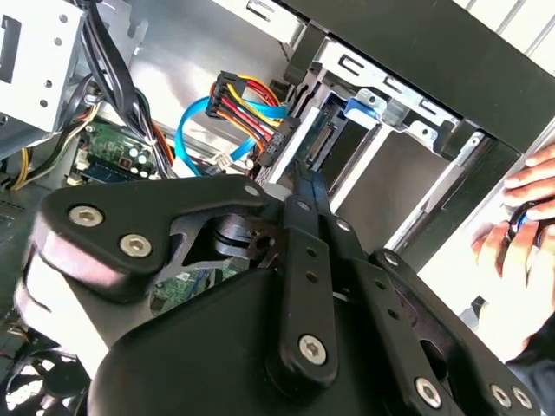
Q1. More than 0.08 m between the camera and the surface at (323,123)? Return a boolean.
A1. True

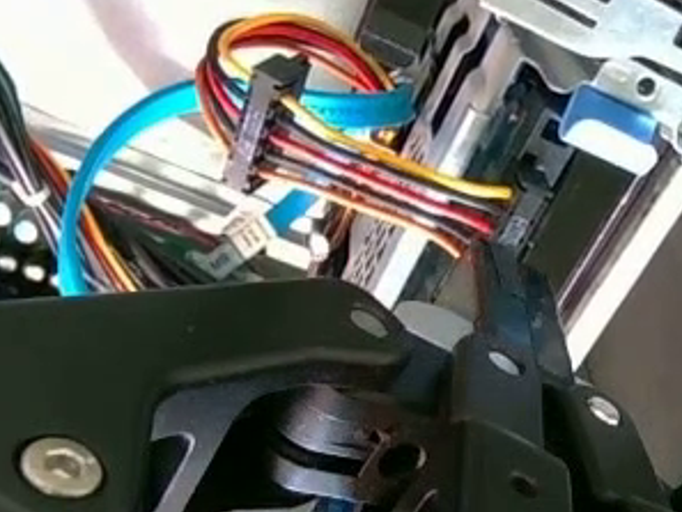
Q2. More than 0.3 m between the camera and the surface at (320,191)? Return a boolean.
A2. False

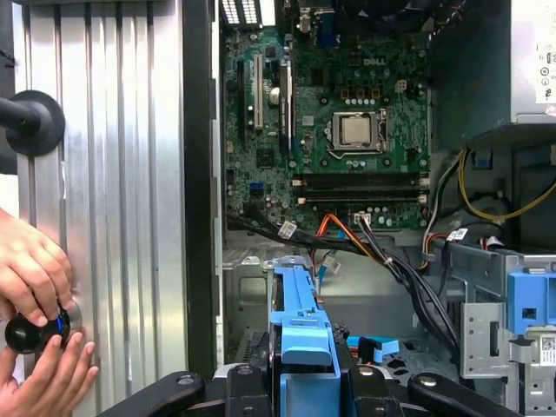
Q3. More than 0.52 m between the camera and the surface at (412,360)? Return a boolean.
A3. False

